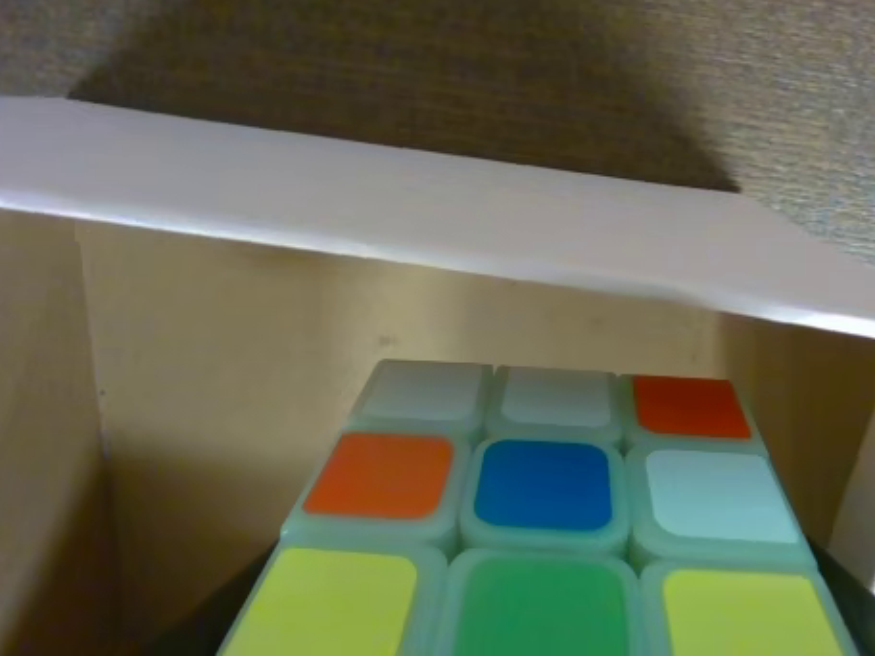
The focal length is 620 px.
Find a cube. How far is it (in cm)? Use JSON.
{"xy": [545, 503], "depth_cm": 7.0}
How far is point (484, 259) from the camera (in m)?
0.07
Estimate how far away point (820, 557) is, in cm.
6.9
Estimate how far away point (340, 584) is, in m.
0.06
